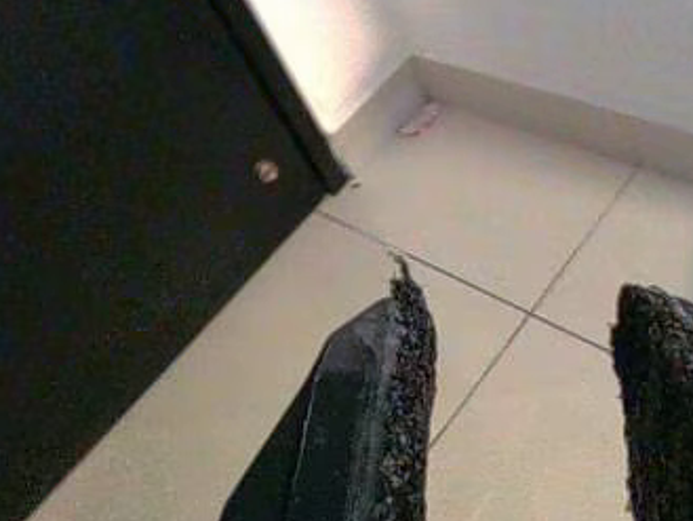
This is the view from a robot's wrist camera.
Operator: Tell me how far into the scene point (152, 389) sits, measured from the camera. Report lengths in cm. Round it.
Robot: around 115 cm
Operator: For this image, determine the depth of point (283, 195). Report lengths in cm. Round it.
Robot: around 118 cm
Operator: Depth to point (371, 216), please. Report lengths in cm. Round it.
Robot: around 118 cm
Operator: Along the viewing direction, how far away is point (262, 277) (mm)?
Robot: around 1194 mm
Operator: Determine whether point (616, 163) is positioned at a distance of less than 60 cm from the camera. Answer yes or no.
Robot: no
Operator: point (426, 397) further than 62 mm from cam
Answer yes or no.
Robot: yes
